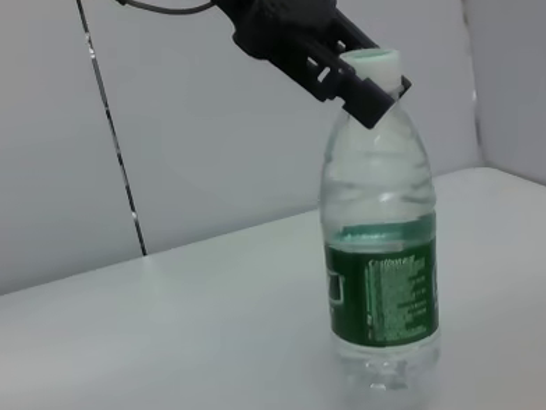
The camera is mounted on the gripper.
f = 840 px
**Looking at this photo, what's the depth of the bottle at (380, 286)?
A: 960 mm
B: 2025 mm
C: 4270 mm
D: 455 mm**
D

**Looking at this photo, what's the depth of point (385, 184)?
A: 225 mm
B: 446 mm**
B

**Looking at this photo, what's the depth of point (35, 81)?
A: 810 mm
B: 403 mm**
A

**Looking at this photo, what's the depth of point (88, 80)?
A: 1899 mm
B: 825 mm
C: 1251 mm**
B

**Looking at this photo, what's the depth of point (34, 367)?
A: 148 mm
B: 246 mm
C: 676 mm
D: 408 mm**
C

